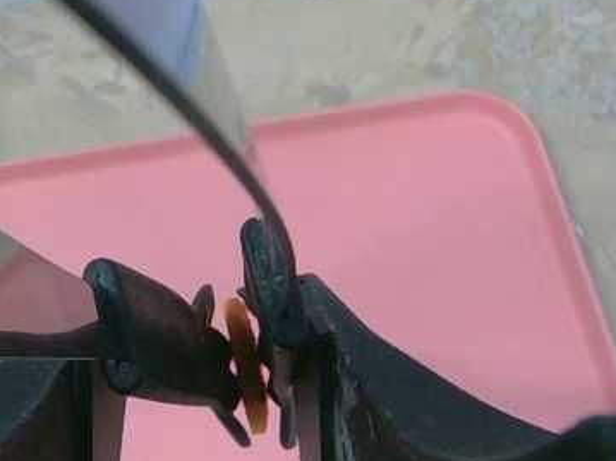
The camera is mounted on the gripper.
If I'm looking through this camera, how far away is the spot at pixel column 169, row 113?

39 centimeters.

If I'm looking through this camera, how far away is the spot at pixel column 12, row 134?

38 centimeters.

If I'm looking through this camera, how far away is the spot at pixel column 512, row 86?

39 centimeters.

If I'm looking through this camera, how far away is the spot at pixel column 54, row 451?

8 centimeters.

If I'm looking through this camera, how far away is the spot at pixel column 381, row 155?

37 centimeters.

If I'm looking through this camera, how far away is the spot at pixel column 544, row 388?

32 centimeters.

